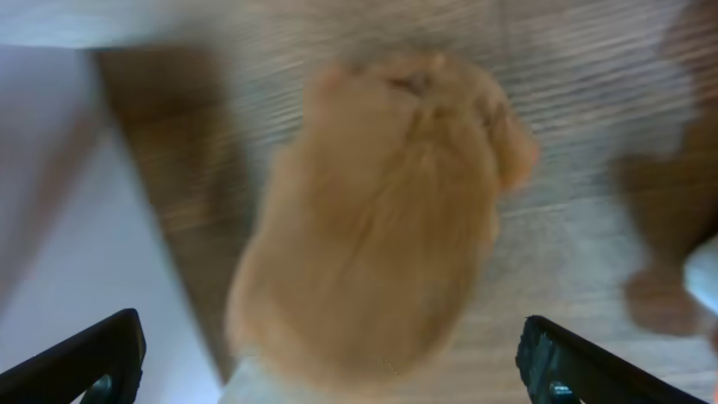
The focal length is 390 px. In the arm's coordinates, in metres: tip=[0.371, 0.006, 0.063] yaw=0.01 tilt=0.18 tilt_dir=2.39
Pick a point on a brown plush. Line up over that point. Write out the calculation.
Brown plush: at (414, 145)
Going straight down, the gripper lands at: (361, 214)
Offset right in the image ≈ 0.019 m
Offset up in the image ≈ 0.034 m
Image right, in the arm's axes = (cos(yaw), sin(yaw)) = (cos(0.01), sin(0.01)) = (1.000, 0.010)
Image up, in the arm's axes = (-sin(yaw), cos(yaw)) = (-0.010, 1.000)
Move = offset right * image right + offset up * image up = 0.019 * (1.000, 0.010) + 0.034 * (-0.010, 1.000) = (0.019, 0.034) m
Goal = tip + move = (0.371, 0.006) + (0.019, 0.034) = (0.390, 0.040) m
Length of the move = sqrt(0.019^2 + 0.034^2) = 0.039 m
Lined up to begin with (within 0.02 m)? 0.039 >= 0.02, so no
